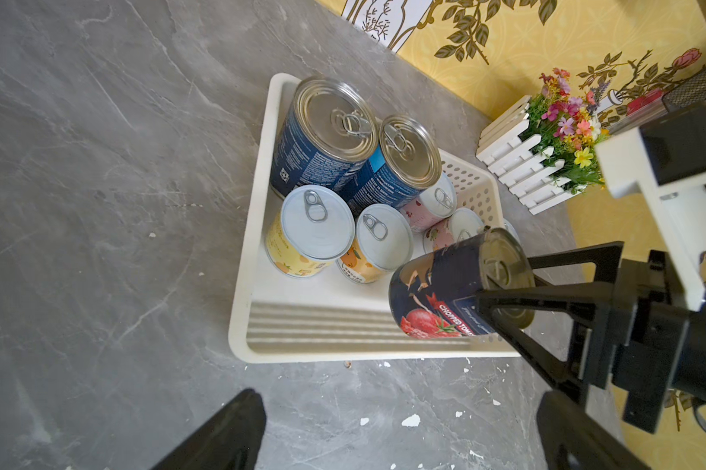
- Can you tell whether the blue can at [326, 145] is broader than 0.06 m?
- yes
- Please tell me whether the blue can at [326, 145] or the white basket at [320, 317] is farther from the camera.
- the white basket
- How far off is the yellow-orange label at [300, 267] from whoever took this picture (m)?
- approx. 0.288 m
